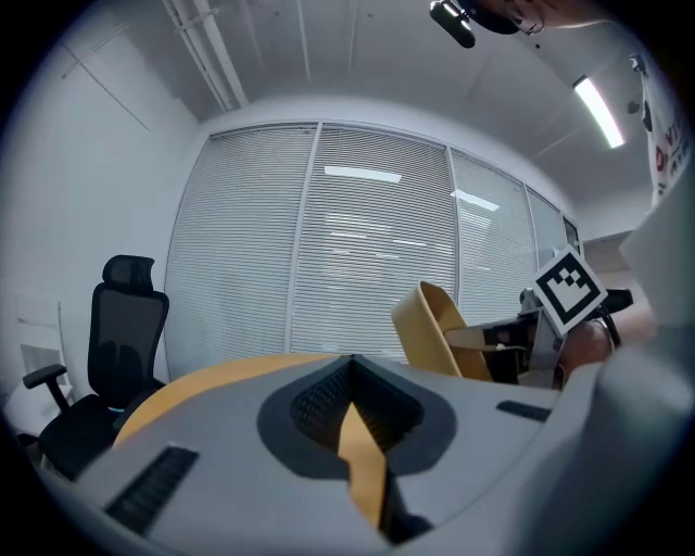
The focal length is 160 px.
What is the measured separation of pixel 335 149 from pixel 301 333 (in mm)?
1117

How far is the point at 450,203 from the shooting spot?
911 millimetres

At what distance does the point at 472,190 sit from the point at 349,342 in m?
1.342

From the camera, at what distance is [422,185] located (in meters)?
0.898

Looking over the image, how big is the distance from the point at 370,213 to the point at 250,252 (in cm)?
70.0

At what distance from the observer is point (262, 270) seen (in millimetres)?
819

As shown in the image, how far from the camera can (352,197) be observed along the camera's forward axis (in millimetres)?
862

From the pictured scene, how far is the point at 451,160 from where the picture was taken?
919 millimetres

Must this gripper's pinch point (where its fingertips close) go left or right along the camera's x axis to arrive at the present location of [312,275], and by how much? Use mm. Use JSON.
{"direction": "left", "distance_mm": 190}

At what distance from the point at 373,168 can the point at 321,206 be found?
403 millimetres

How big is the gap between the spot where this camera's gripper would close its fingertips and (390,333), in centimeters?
81.5

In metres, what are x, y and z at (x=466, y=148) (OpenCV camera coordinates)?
(0.966, -1.071, 0.940)

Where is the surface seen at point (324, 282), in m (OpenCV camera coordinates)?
(-0.120, 0.017, 0.838)

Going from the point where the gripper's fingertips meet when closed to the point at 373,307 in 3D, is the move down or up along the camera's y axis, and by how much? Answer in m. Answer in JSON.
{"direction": "down", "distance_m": 0.097}

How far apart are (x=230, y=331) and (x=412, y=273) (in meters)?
1.081

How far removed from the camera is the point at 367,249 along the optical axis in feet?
2.820

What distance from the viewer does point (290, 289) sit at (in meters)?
0.821

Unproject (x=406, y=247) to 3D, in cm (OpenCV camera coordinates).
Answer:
(33.1, -18.3, 87.6)

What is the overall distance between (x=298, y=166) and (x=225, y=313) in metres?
0.961

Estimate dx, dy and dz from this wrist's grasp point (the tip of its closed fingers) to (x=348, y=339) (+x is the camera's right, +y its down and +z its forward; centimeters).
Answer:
(-0.5, 26.4, 72.7)

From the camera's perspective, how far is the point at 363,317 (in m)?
0.847

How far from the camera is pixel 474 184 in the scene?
938 millimetres
